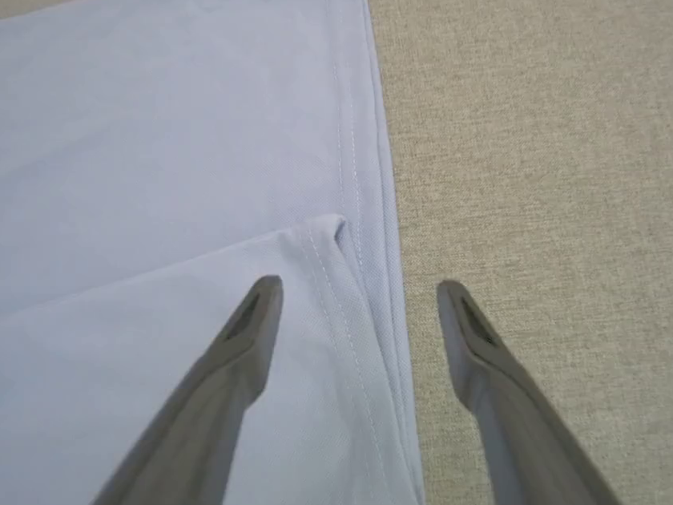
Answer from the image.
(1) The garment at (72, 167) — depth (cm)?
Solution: 20.2 centimeters
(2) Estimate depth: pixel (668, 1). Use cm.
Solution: 18.5 centimeters
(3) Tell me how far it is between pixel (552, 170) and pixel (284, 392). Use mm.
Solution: 143 millimeters
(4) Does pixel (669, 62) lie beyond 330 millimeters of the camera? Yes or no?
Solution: No
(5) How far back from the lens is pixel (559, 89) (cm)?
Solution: 17.5 centimeters
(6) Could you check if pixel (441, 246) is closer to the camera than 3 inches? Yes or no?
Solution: No
